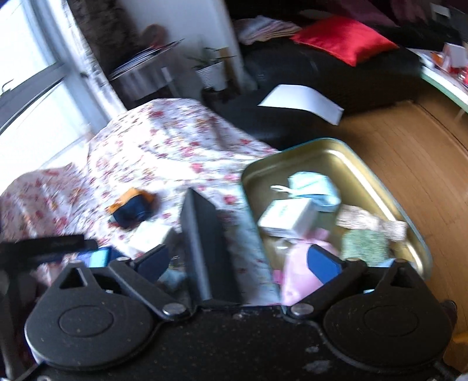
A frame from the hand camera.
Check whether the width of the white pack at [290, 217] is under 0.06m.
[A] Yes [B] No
A

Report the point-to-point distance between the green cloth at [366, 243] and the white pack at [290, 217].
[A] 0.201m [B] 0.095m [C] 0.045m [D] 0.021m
B

